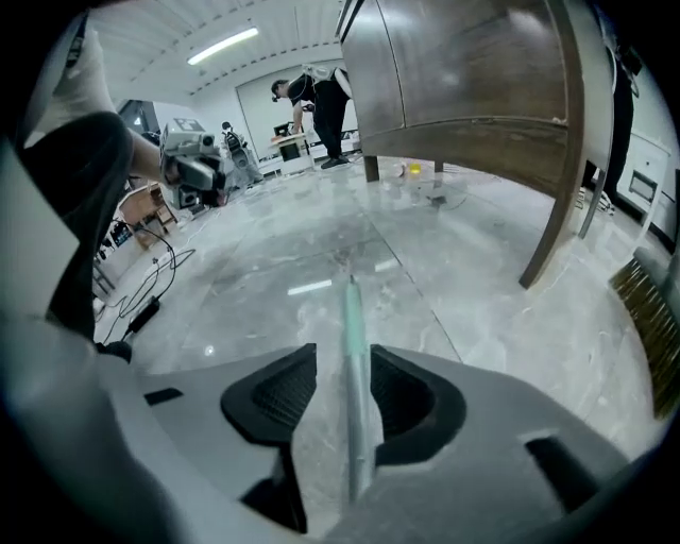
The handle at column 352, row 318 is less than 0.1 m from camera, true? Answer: nope
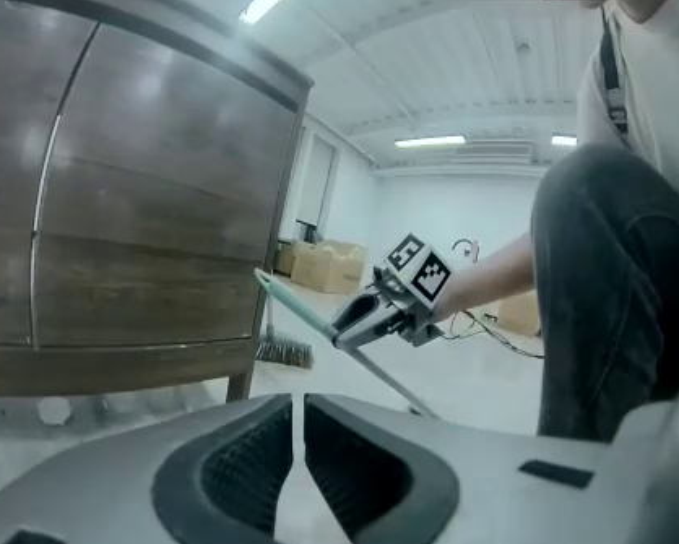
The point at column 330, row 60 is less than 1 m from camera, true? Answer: nope
